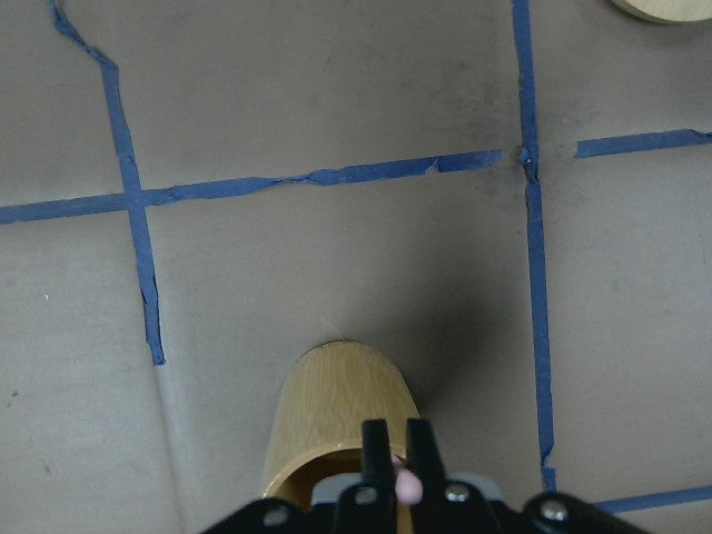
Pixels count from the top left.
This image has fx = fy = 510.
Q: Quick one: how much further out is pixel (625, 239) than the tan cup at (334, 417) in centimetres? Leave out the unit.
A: 10.2
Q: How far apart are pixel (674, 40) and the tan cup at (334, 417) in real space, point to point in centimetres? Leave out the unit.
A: 29.2
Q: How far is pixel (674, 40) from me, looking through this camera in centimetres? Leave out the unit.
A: 30.3
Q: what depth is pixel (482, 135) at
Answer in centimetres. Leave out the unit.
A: 30.6
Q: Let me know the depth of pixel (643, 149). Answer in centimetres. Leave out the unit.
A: 31.2
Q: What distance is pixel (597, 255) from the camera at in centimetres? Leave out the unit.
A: 32.0
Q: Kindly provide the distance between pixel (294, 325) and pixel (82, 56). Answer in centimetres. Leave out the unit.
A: 19.6
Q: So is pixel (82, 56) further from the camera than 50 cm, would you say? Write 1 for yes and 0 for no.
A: 0
